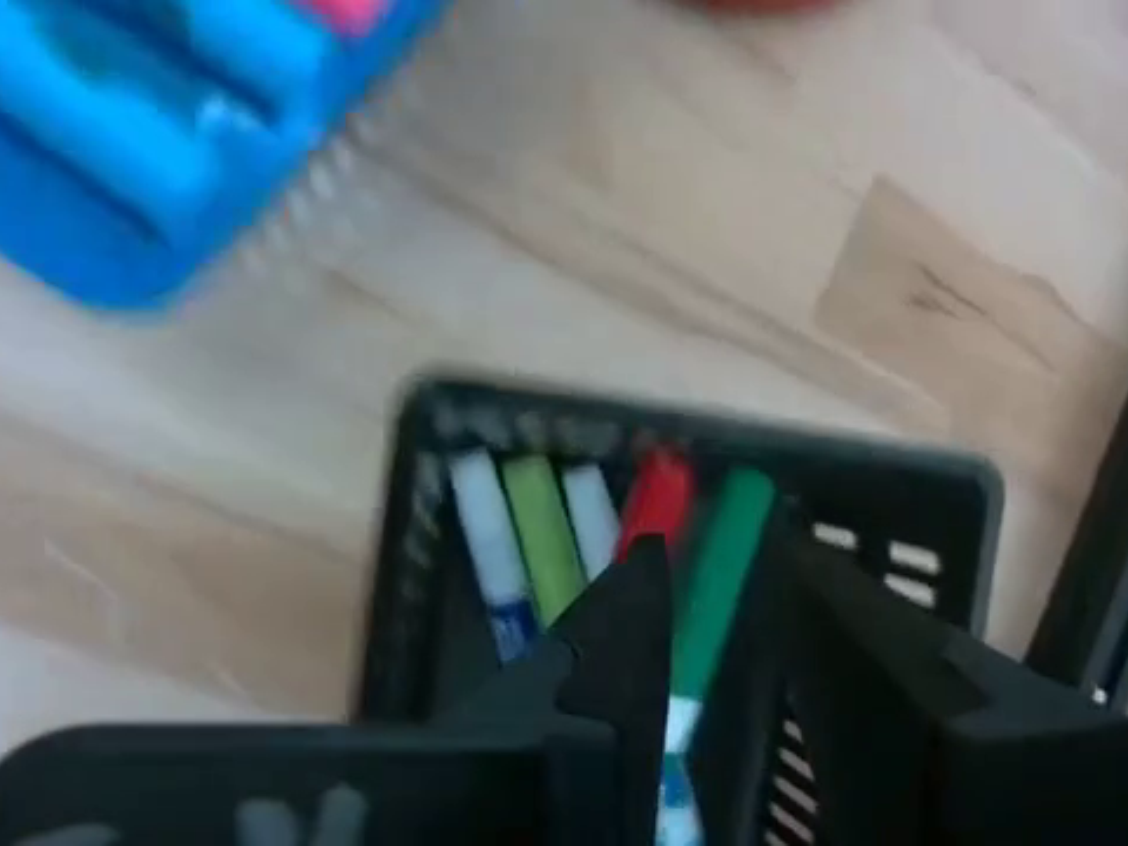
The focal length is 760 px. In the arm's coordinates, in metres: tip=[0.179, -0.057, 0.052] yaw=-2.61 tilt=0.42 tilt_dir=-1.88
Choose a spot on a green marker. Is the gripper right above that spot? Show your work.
Green marker: pixel (715, 586)
Going straight down, the gripper lands at: (643, 510)
Gap right in the picture ≈ 0.016 m
Gap up in the picture ≈ -0.016 m
Picture right, in the arm's axes = (cos(yaw), sin(yaw)) = (cos(-2.61), sin(-2.61)) = (-0.862, -0.507)
Picture up, in the arm's axes = (-sin(yaw), cos(yaw)) = (0.507, -0.862)
Move = gap right · picture right + gap up · picture up = 0.016 · (-0.862, -0.507) + (-0.016) · (0.507, -0.862) = (-0.022, 0.006) m
Goal = tip + move = (0.179, -0.057) + (-0.022, 0.006) = (0.157, -0.051) m
Length of the move = √((-0.022)² + 0.006²) = 0.023 m
Lined up (within 0.02 m)? 0.023 ≥ 0.02, so no
